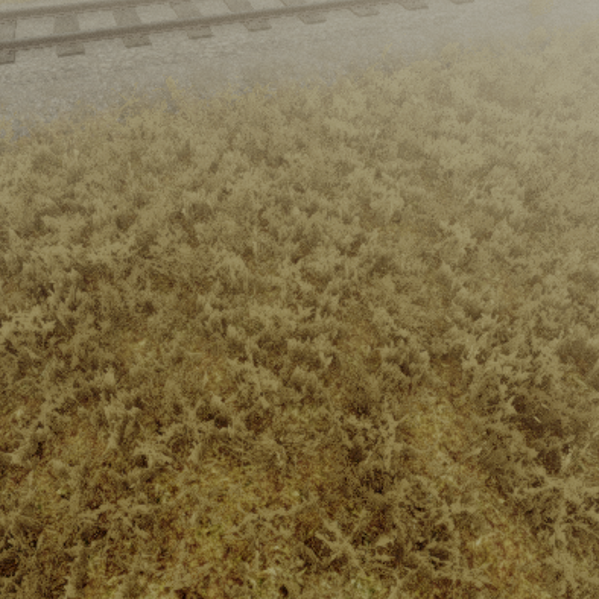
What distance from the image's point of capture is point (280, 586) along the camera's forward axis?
417 centimetres

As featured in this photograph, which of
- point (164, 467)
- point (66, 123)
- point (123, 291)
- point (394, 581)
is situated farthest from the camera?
point (66, 123)

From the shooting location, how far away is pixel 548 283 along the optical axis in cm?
596

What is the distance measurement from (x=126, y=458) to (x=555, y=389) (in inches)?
152

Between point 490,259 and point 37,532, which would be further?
point 490,259

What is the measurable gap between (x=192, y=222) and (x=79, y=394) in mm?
2724

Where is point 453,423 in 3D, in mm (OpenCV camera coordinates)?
(1471, 1153, 5113)

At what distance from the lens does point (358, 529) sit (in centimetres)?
425

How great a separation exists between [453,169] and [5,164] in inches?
256

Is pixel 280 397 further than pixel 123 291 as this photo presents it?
No

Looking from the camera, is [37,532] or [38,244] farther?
[38,244]

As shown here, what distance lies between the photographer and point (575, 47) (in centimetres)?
969

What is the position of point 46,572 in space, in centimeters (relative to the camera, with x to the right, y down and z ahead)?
(-186, 196, 373)

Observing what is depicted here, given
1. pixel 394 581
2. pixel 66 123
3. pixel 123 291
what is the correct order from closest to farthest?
pixel 394 581
pixel 123 291
pixel 66 123

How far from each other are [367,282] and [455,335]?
1.23m

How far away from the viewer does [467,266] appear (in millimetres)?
6304

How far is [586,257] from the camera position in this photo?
6047 mm

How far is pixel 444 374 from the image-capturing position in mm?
5434

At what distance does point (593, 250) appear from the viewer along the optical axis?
6.05m

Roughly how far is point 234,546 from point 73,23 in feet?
31.7

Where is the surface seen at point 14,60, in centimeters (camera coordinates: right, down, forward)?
(-510, -427, 777)

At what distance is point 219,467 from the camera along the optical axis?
465cm

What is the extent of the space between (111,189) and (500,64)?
7.93 m
